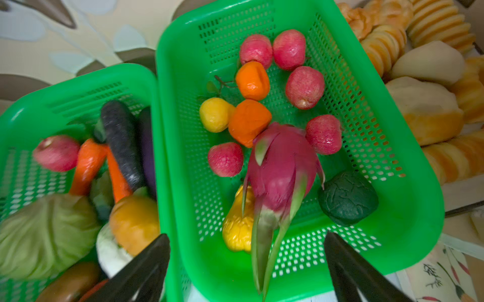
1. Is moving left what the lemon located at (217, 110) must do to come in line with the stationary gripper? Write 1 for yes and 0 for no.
0
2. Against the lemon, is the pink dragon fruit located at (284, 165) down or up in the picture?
down
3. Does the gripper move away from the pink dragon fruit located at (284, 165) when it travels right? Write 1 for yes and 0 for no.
0
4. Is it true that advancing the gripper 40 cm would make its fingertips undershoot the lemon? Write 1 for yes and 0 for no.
0
